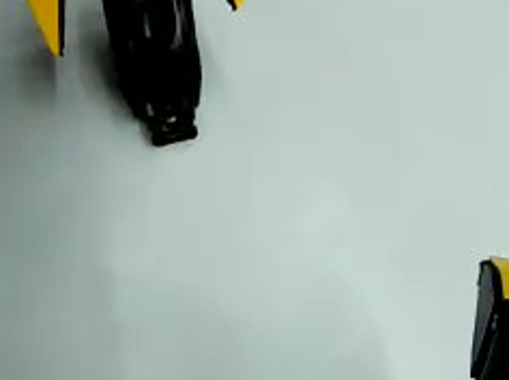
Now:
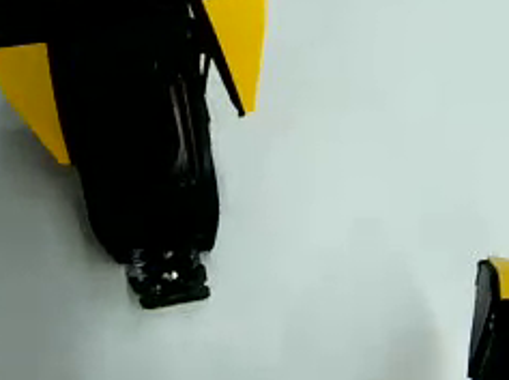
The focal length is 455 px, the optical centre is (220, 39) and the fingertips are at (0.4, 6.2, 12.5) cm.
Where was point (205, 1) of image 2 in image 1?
out of view
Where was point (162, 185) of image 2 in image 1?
[162, 56]
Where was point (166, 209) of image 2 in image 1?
[165, 72]
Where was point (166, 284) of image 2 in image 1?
[168, 124]
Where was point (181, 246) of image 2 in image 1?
[177, 99]
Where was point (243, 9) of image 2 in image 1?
out of view
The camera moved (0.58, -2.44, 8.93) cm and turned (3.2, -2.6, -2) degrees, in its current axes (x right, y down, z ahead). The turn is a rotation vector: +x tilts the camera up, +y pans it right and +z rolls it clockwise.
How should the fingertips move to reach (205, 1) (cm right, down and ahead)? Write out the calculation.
In image 1: out of view, so can't triangulate
Estimated depth ≈ 13.8 cm
Right of the camera = (x - centre x) * depth / focal length = (205 - 220) * 13.8 / 455 = -0.5 cm
Down from the camera = (y - centre y) * depth / focal length = (1 - 39) * 13.8 / 455 = -1.2 cm
From the fingertips = (right, down, depth) - fingertips = (-0.5, -1.2, 13.8) - (0.4, 6.2, 12.5) = (-0.9, -7.4, 1.3) cm
Would closing now pinch that exact spot? no
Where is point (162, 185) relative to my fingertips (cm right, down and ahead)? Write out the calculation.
In image 1: (162, 56)
Lens distortion: small
With the camera's turn undone = (162, 56) rotated by (-3.2, 2.6, 2) degrees = (182, 80)
Parallax in y = 80 - 185 = -105 px
Pixels from centre = 80 - 39 = 41 px
Depth = (focal length * move down - pixels from centre * move ahead) / parallax = (455 * (-2.44) - 41 * 8.93) / (-105) = (-1110.2 - 366.13) / (-105) = -1476.33 / (-105) = 14.1 cm
Right of the camera ≈ -1.9 cm
Down from the camera ≈ 4.7 cm
From the fingertips = (right, down, depth) - fingertips = (-1.9, 4.7, 14.1) - (0.4, 6.2, 12.5) = (-2.3, -1.5, 1.6) cm
Would closing now pinch that exact spot? no
